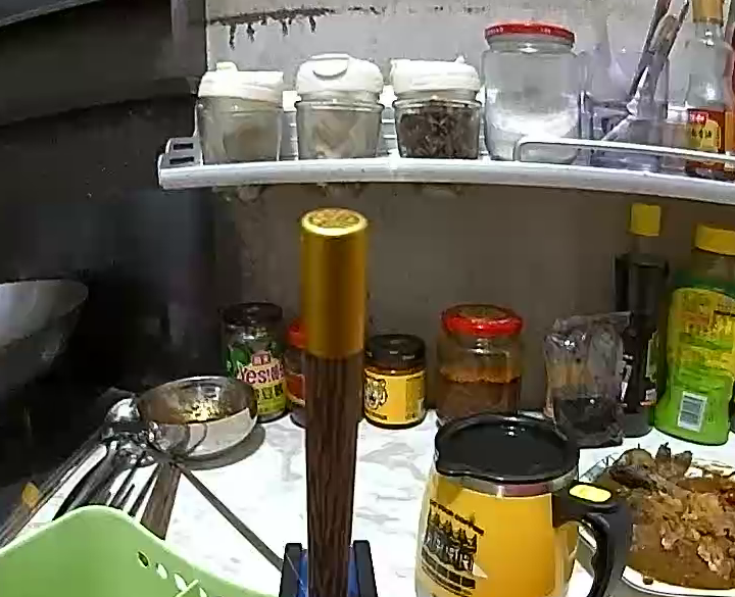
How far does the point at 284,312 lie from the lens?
0.728 meters

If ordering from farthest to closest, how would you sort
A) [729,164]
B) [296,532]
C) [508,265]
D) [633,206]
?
[508,265], [633,206], [729,164], [296,532]

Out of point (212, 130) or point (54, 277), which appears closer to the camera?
point (212, 130)

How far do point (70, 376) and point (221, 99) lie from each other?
1.323 ft

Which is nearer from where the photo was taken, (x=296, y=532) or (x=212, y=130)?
(x=296, y=532)

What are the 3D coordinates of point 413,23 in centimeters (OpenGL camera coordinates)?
(5.3, 30.0, -63.7)

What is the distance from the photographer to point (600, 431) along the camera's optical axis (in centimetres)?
63.1

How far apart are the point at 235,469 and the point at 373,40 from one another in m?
0.474

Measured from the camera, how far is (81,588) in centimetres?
27.0

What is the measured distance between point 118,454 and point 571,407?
0.482 m

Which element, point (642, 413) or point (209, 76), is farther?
point (642, 413)

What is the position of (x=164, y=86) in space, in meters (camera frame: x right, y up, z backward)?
(-0.214, 0.239, -0.638)

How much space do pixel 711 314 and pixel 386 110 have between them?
39.6 cm

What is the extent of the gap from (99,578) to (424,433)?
1.459 feet

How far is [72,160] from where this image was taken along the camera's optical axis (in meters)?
0.691

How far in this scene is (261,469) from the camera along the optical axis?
59.5cm

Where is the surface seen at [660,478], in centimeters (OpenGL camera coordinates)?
(26.1, -14.7, -49.4)

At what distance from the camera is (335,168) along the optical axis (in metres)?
0.549

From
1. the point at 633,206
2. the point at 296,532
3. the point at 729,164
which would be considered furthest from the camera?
the point at 633,206

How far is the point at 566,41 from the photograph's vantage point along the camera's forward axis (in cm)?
53.0

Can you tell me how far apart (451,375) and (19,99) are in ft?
1.967

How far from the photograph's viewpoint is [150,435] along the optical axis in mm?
596

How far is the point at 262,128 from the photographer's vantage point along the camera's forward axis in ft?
1.938
